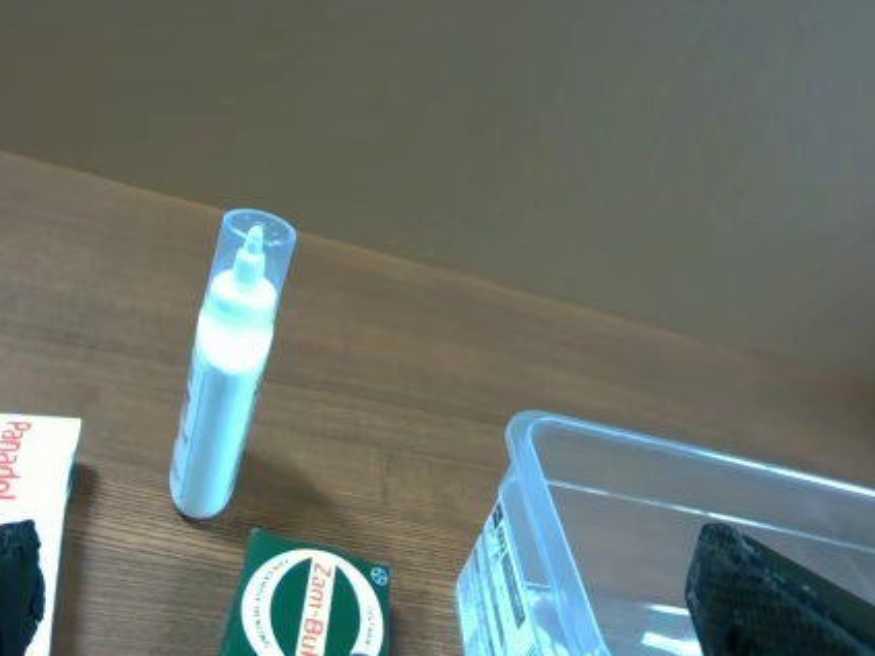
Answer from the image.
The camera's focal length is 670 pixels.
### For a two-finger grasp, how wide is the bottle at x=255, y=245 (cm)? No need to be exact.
approximately 3 centimeters

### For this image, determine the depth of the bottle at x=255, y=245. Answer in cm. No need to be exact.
approximately 26 centimeters

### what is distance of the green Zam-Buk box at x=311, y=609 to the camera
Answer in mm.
approximately 254 millimeters

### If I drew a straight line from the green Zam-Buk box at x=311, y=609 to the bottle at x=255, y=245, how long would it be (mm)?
approximately 140 millimeters

